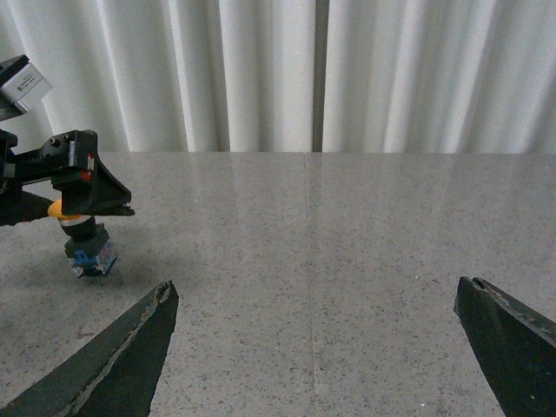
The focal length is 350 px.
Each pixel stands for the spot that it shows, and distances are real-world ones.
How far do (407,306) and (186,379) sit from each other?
20.0 cm

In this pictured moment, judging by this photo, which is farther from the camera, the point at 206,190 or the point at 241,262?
the point at 206,190

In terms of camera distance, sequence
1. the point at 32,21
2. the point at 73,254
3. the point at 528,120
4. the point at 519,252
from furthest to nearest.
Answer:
the point at 528,120
the point at 32,21
the point at 519,252
the point at 73,254

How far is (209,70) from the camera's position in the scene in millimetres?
621

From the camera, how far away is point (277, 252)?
0.386m

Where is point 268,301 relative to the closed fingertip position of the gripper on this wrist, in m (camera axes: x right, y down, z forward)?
(-0.017, 0.060, 0.220)

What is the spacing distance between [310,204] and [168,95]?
36.8 centimetres

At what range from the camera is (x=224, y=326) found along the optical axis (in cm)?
29.7

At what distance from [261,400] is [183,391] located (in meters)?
0.056

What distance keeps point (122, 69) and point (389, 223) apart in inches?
19.90

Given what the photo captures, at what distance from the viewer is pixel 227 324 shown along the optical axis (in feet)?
0.979

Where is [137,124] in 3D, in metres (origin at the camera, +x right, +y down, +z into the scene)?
(-0.262, -0.164, 0.642)

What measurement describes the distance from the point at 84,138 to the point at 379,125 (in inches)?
20.36

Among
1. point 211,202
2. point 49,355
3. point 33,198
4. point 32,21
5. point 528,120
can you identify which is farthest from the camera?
point 528,120

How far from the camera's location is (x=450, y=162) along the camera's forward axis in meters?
0.608

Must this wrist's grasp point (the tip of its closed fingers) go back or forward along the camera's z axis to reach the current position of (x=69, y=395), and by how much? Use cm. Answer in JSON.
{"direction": "back", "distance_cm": 4.1}

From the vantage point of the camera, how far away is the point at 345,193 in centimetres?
50.9

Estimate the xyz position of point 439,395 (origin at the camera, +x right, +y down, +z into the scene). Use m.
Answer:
(0.114, 0.130, 0.243)

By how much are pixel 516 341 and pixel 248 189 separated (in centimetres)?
45.5

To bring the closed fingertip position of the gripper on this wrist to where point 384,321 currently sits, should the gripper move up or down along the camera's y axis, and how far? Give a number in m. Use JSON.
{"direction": "down", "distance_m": 0.073}

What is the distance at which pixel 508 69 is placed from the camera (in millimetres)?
600

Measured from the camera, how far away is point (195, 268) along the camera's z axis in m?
0.361

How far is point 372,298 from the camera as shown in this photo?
32.5 cm

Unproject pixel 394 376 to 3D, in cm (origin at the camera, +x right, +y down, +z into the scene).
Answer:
(8.7, 12.2, 25.6)

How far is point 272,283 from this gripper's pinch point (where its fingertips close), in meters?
0.247

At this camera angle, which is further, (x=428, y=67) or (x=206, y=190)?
(x=428, y=67)

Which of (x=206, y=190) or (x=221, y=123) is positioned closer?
(x=206, y=190)
